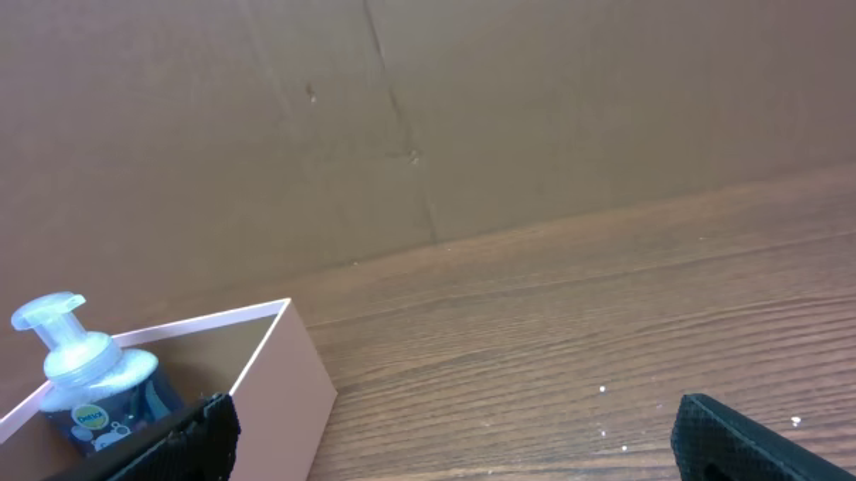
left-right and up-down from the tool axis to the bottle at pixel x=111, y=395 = 24.9 cm left and 16.3 cm down
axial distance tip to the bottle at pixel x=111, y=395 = 18.6 cm
